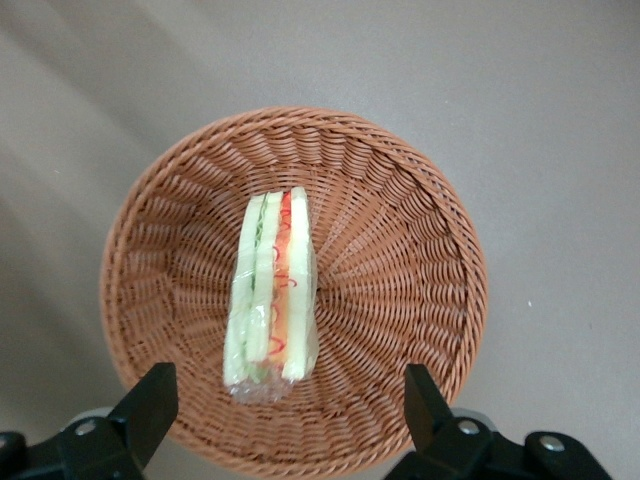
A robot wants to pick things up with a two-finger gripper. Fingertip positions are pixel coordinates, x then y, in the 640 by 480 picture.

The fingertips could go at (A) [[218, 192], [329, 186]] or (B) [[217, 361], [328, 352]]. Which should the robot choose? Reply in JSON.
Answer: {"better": "B", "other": "slips"}

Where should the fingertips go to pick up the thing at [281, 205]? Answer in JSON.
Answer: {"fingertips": [[217, 336], [320, 323]]}

